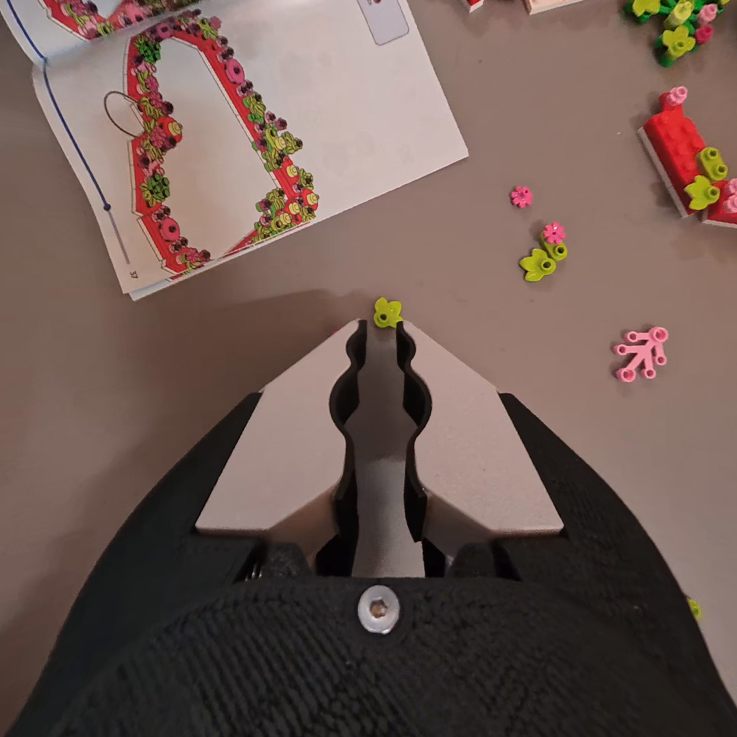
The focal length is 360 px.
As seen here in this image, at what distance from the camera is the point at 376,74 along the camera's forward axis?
16.7 cm

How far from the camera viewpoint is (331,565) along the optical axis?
0.163 meters

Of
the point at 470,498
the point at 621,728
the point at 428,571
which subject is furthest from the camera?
the point at 428,571

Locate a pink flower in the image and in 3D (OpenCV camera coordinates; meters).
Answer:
[520, 196], at (0.072, -0.081, 0.165)

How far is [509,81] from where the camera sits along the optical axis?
0.559 feet

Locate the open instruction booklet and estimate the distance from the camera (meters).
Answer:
(361, 110), 0.168 meters

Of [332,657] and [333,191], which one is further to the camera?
[333,191]

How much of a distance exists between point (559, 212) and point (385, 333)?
101mm

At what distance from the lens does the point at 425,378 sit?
0.101 m

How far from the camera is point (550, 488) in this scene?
7.0 cm

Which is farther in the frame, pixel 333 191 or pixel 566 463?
pixel 333 191

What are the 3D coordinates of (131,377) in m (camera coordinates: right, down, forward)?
(-0.106, 0.004, 0.169)

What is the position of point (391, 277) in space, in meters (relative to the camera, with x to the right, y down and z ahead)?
(0.011, -0.042, 0.168)

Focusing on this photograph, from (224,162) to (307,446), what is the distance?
0.500ft

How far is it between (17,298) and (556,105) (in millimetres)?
268

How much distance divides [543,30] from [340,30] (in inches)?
3.94

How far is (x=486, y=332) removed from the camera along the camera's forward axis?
166 mm

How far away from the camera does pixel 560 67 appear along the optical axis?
0.170m

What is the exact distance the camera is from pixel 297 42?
16.6 cm
